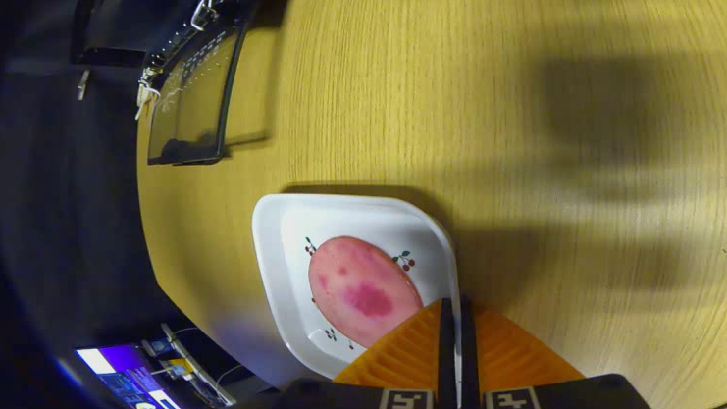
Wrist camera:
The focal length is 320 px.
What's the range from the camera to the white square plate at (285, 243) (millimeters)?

215 millimeters

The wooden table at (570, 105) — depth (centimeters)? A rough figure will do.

10 centimeters

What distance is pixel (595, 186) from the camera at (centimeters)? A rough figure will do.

10 centimeters

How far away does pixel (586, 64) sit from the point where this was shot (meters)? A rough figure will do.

0.09 meters

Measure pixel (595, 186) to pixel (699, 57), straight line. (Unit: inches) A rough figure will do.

3 inches

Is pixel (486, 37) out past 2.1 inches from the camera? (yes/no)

Yes

